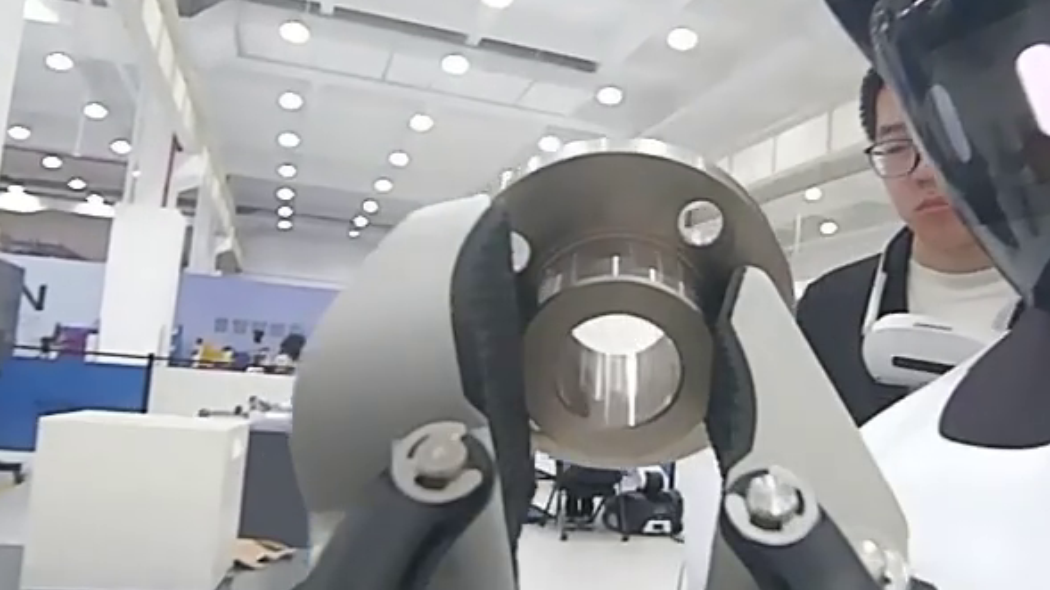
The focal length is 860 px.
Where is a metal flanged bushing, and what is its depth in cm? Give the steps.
Pixel: (639, 239)
Edges: (632, 143), (674, 456)
Span in the image = sqrt((674 - 632)^2 + (456 - 143)^2) = 316 px
True span ≈ 5.1 cm
Distance from the camera = focal length * true span / span in the image = 860 * 5.1 / 316 = 13.9 cm
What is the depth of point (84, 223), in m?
7.241
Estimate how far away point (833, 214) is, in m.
7.998
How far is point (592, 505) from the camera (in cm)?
682.5
